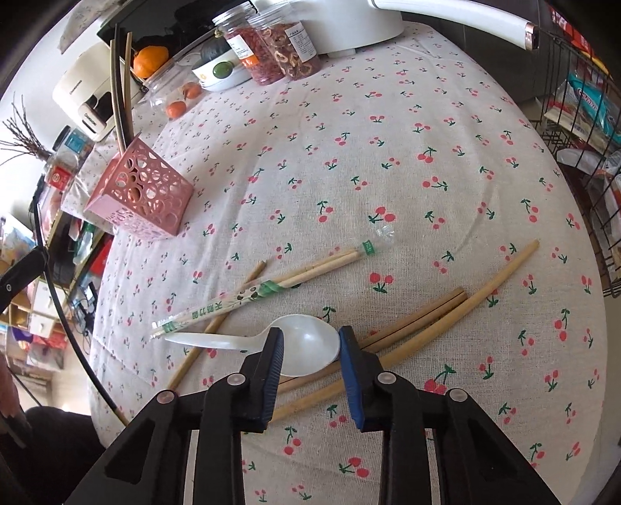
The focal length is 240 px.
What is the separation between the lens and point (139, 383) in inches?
7.17

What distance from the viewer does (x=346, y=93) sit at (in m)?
0.206

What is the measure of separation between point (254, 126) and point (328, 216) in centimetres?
17.7

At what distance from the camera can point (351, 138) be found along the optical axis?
0.181 metres

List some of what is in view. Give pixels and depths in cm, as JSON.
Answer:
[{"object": "holder", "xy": [142, 190], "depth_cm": 17.8}, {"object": "white plastic spoon", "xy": [303, 346], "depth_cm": 12.8}]

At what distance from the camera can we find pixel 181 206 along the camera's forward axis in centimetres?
22.9

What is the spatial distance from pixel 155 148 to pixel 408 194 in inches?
18.69

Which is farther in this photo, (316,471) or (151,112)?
(151,112)

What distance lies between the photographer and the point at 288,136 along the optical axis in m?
0.211

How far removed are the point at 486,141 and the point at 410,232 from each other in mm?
116

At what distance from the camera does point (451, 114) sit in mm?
152

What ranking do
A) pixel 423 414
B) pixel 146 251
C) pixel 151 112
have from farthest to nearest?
1. pixel 151 112
2. pixel 146 251
3. pixel 423 414

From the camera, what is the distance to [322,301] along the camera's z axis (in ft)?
0.474

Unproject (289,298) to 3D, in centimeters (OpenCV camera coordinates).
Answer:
(-1.5, 1.6, 15.3)

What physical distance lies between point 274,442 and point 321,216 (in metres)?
0.155

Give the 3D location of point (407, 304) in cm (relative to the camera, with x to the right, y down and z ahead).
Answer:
(5.3, 1.7, 12.5)

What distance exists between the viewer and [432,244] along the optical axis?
0.427 ft

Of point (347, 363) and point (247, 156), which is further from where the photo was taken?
point (247, 156)
